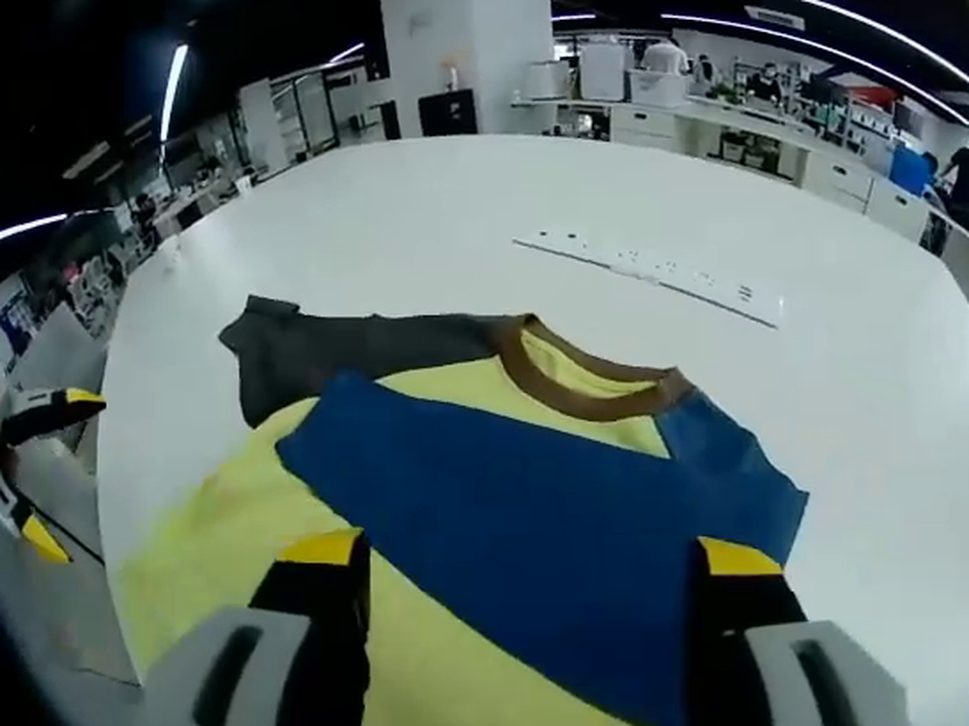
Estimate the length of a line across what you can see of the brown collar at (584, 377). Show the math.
Actual span ≈ 12.6 cm
Edge pixels: (498, 345), (666, 409)
Apparent span = √((666 - 498)² + (409 - 345)²) = 180 px
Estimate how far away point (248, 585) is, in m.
0.15
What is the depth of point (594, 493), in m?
0.18
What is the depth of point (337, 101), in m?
4.29
